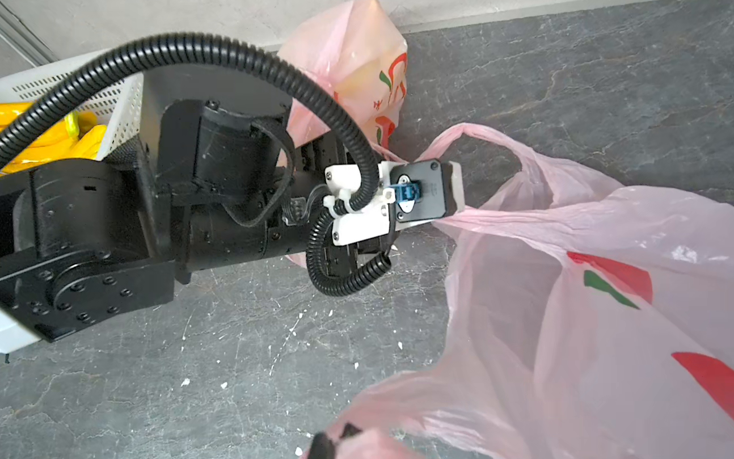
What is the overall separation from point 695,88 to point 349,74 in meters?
0.392

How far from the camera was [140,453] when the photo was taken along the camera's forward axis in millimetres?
408

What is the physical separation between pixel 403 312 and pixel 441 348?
52 mm

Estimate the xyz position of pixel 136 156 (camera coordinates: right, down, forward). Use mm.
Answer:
(-114, -33, 181)

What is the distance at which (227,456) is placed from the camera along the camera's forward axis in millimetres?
390

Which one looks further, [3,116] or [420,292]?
[3,116]

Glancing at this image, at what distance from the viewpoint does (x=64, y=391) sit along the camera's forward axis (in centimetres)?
45.9

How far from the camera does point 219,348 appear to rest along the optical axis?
0.441 meters

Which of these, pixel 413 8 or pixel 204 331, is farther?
pixel 413 8

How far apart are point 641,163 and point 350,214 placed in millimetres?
369

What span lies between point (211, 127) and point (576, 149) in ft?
1.388

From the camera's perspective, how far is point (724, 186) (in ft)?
1.326

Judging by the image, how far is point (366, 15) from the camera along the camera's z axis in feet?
1.331

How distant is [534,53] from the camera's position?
0.520 meters

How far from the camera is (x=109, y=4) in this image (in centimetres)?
64.4

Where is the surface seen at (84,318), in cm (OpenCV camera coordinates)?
(-13.5, 4.0, 17.3)

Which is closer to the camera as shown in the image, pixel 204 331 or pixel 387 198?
pixel 387 198
